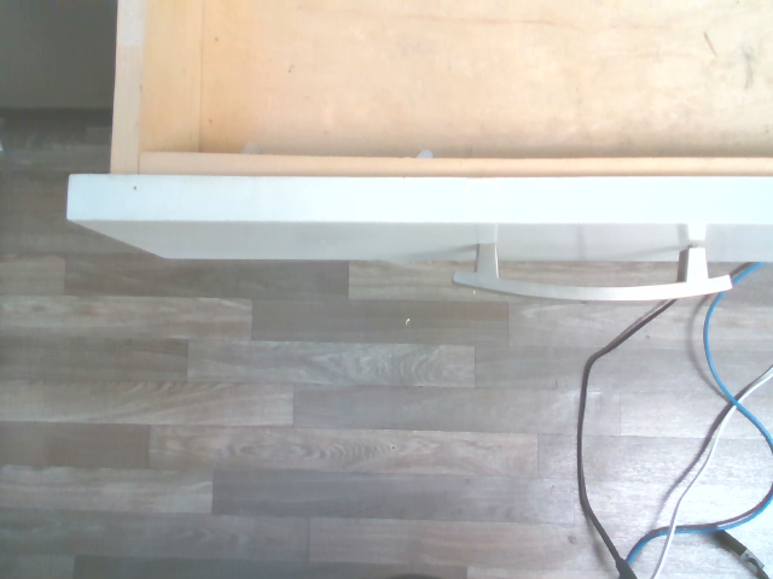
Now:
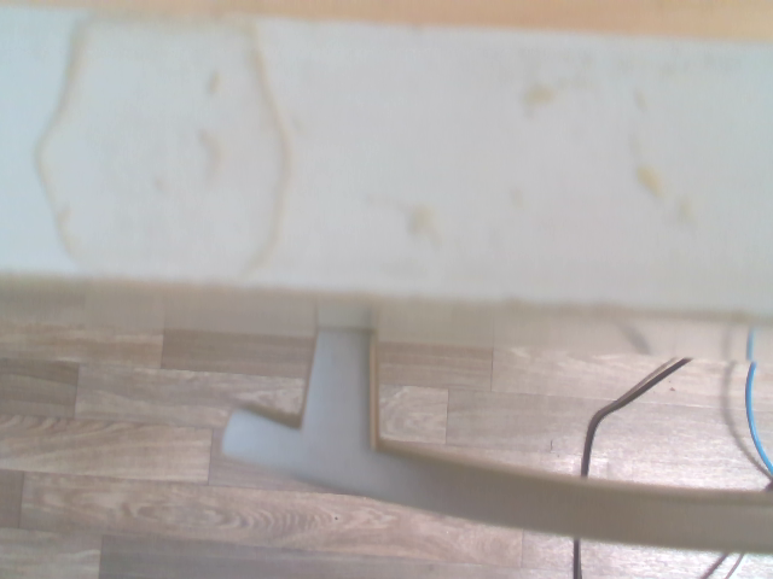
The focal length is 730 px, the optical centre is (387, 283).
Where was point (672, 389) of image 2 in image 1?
[647, 336]
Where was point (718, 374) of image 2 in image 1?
[682, 323]
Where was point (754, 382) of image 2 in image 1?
[710, 328]
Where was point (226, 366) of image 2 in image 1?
[302, 335]
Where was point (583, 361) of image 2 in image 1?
[578, 318]
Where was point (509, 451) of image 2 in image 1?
[524, 390]
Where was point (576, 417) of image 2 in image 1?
[574, 362]
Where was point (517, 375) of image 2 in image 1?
[527, 332]
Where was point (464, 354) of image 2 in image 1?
[485, 317]
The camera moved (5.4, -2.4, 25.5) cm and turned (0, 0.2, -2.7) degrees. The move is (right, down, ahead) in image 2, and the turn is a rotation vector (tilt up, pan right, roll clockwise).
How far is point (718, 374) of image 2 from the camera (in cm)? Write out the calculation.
In image 1: (682, 323)
Lens distortion: small
With the camera's turn undone = (682, 323) rotated by (0, -0.2, 2.7) degrees = (677, 337)
Parallax in x = 677 - 718 = -41 px
Pixels from centre = 677 - 387 = 290 px
Depth = (focal length * move right - pixels from centre * move ahead) / parallax = (730 * 5.4 - 290 * 25.5) / (-41) = (3942 - 7395) / (-41) = -3453 / (-41) = 84.2 cm
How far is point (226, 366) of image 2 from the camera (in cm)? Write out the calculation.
In image 1: (302, 335)
Lens distortion: small
With the camera's turn undone = (302, 335) rotated by (0, -0.2, 2.7) degrees = (297, 331)
Parallax in x = 297 - 226 = 71 px
Pixels from centre = 297 - 387 = -90 px
Depth = (focal length * move right - pixels from centre * move ahead) / parallax = (730 * 5.4 - (-90) * 25.5) / 71 = (3942 - (-2295)) / 71 = 6237 / 71 = 87.8 cm
